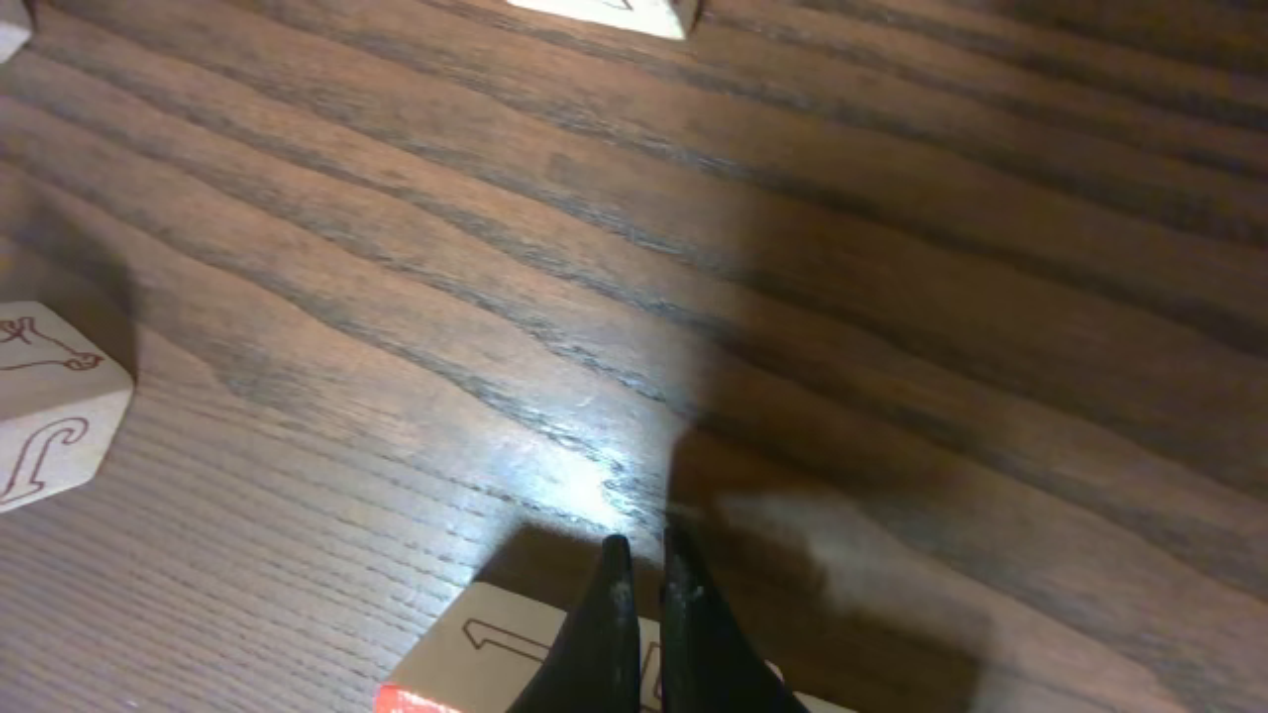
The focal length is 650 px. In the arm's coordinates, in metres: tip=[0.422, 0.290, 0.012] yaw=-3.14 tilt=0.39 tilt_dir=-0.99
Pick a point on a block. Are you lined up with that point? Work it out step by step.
Block: at (64, 383)
Spot straight below the gripper: (649, 542)
Gap right in the picture ≈ -0.111 m
Gap up in the picture ≈ 0.025 m
Picture right, in the arm's axes = (cos(yaw), sin(yaw)) = (cos(-3.14), sin(-3.14)) = (-1.000, -0.002)
Picture up, in the arm's axes = (-sin(yaw), cos(yaw)) = (0.002, -1.000)
Move = gap right × picture right + gap up × picture up = -0.111 × (-1.000, -0.002) + 0.025 × (0.002, -1.000) = (0.111, -0.025) m
Goal = tip + move = (0.422, 0.290) + (0.111, -0.025) = (0.533, 0.265) m
Distance to move = √(0.111² + (-0.025)²) = 0.114 m
Lined up (within 0.02 m)? 0.114 ≥ 0.02, so no
